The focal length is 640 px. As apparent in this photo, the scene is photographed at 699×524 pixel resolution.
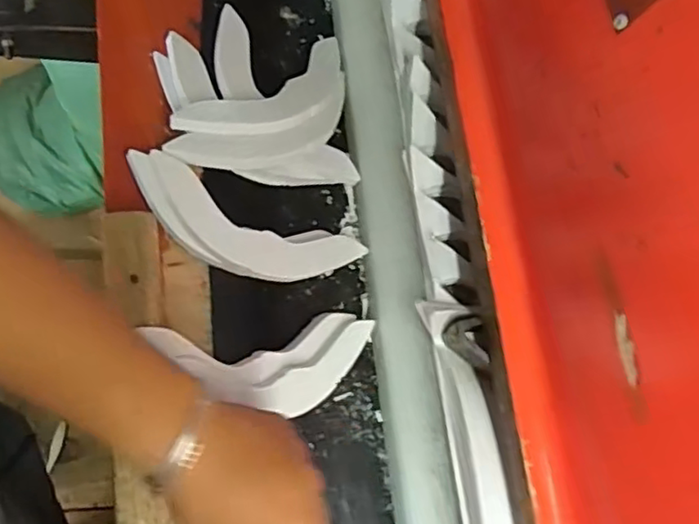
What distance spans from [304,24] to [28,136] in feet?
3.106

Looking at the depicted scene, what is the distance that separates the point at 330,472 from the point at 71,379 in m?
0.248

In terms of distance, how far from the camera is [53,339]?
1.036 feet

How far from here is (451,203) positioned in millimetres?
570

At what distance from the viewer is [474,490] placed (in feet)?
1.647

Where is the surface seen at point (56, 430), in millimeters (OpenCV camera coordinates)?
(-576, 333, 1200)

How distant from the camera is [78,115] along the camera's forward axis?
35.55 inches

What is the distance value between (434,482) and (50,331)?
31.5 cm

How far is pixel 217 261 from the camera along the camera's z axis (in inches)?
19.70

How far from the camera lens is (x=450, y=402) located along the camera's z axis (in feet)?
1.695

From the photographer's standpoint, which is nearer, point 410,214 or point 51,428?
point 410,214

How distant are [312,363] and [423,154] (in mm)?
196

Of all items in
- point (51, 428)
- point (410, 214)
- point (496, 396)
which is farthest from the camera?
point (51, 428)

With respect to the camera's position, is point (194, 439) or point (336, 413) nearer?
point (194, 439)

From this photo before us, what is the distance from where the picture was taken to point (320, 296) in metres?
0.542

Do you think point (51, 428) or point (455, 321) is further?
point (51, 428)

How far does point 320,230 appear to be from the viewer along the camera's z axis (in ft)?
1.786

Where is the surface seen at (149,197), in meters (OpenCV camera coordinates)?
(-0.160, -0.052, 0.495)

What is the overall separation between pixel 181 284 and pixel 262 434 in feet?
0.607

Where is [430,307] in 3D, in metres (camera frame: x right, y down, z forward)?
(0.060, 0.035, 0.496)

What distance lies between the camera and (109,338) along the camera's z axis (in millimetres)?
329

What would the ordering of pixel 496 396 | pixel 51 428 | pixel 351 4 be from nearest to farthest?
pixel 496 396 → pixel 351 4 → pixel 51 428

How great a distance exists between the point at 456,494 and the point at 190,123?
352 mm
